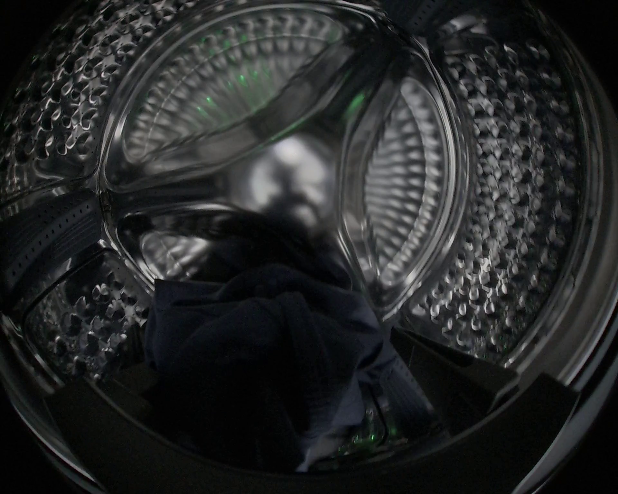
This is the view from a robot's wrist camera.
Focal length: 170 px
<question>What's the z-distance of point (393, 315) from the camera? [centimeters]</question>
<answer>23 cm</answer>
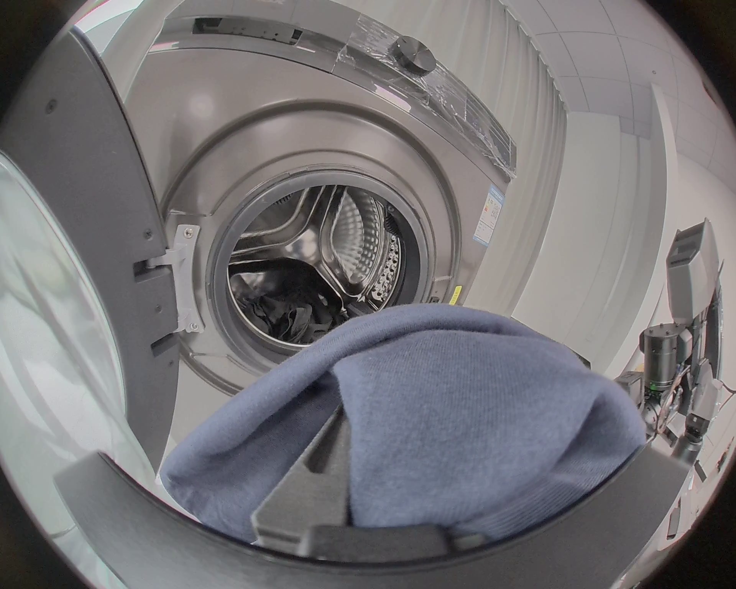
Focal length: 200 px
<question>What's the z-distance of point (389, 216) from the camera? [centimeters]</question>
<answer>30 cm</answer>
